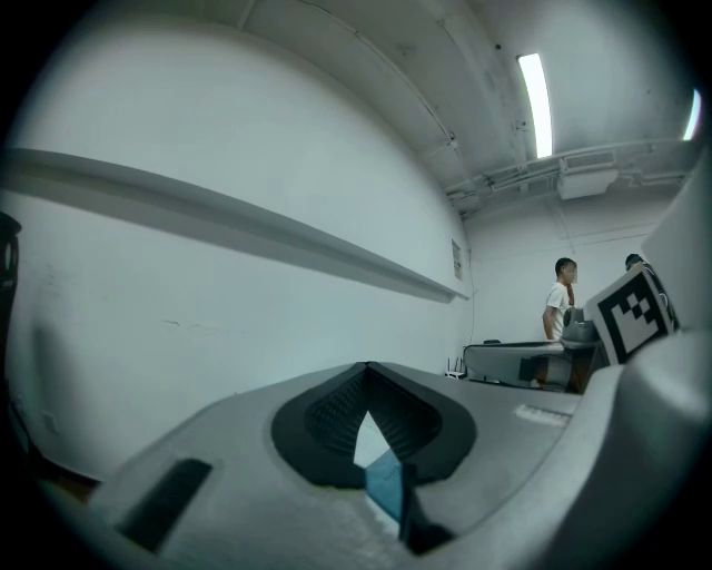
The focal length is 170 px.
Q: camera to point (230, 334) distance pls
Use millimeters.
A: 595mm
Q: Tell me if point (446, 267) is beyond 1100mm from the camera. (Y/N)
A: Y
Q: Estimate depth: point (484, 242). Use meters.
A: 2.501m
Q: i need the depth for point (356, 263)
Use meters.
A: 1.123m
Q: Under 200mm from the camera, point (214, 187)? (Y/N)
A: N
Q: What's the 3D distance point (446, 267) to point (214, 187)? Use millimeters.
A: 2104mm
